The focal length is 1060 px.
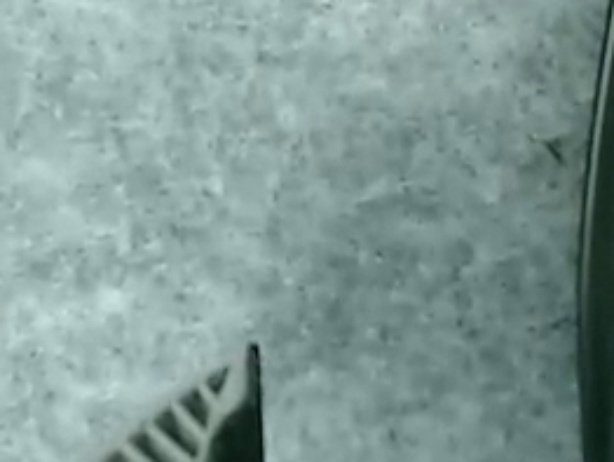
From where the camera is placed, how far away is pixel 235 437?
11.1 centimetres

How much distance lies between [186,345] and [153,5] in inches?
1.87

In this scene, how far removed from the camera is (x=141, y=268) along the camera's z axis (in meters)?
0.149

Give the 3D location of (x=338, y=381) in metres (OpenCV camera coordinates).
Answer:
(0.004, 0.020, 0.145)

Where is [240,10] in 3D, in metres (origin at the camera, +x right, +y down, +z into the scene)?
(-0.009, -0.030, 0.146)

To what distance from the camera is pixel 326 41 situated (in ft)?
0.474

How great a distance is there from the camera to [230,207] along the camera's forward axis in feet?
0.483

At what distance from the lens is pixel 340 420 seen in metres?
0.145

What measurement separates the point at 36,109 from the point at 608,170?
79 mm

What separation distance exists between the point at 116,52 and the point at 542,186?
6.2cm

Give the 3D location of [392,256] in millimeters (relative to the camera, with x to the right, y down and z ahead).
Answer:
(12, 4, 144)

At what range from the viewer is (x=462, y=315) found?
142 mm

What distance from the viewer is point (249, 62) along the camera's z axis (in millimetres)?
146

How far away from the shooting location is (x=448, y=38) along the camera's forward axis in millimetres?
142

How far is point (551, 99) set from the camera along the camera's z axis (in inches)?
5.51

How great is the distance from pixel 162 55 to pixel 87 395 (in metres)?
0.049

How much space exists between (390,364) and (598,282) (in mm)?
30

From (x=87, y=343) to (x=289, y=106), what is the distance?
0.143ft
